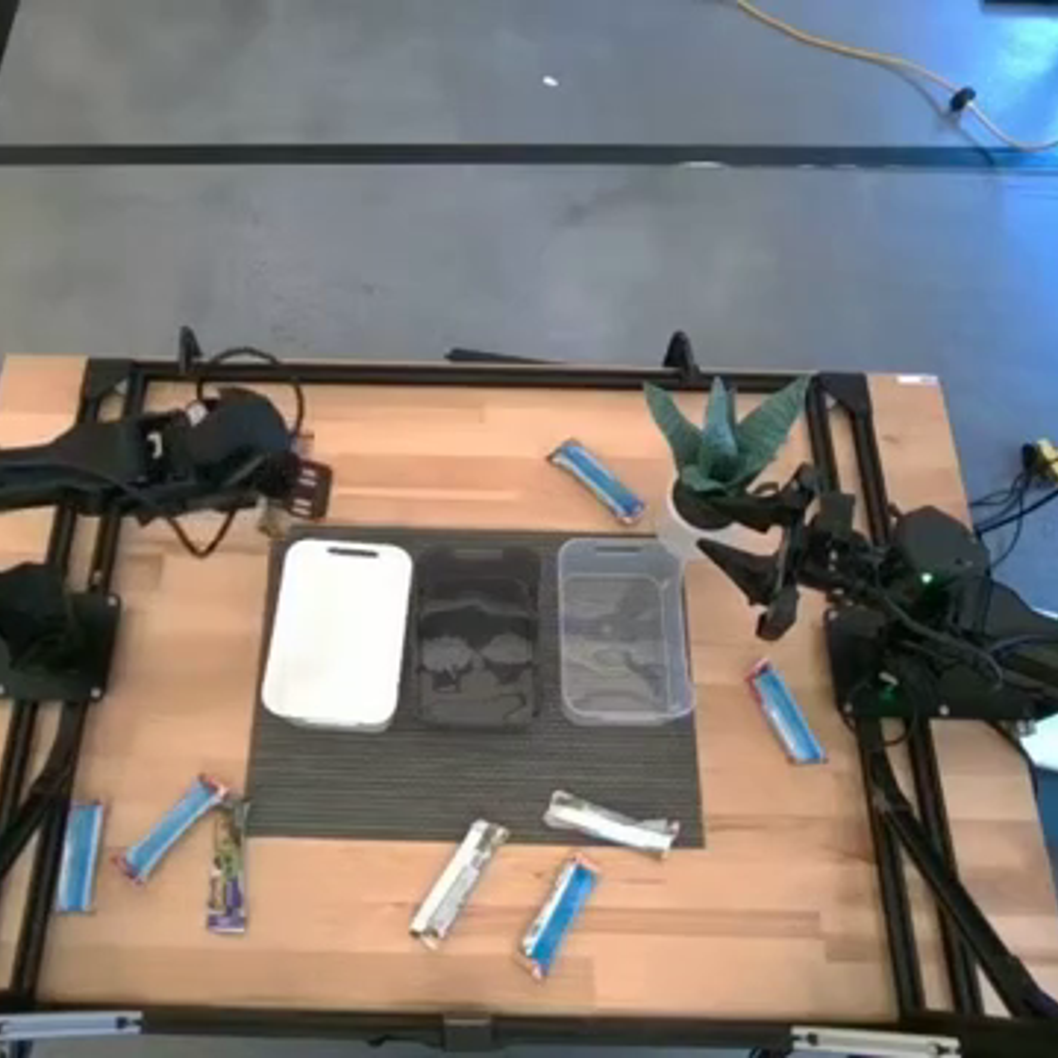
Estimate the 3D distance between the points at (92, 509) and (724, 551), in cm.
56.6
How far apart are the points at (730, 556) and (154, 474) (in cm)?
52.5
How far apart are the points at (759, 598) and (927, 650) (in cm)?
18.1
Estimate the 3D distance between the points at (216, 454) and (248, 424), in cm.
3.7
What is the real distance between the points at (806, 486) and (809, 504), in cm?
2.6
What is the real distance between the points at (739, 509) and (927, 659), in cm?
23.7
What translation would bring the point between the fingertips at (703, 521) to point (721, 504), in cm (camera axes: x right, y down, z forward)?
2.0, -1.7, 0.8
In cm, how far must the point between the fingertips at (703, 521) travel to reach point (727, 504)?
3.1
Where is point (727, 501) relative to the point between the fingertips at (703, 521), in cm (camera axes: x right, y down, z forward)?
2.4, -2.0, 0.5
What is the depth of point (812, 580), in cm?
88.5
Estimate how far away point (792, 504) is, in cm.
90.8
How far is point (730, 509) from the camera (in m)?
0.929
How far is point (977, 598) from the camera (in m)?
0.859
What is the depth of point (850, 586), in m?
0.875
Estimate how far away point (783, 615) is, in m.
0.835
